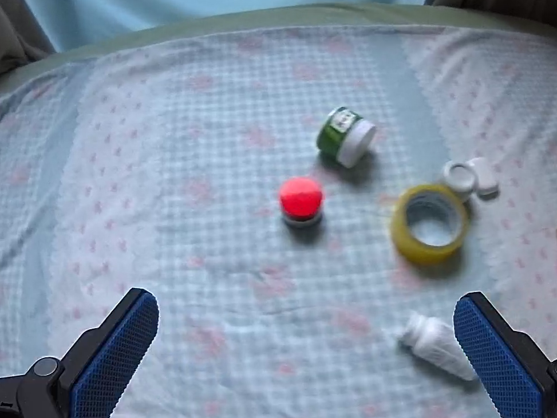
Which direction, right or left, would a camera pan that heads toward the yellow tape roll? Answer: Right.
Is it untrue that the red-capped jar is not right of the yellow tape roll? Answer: No.
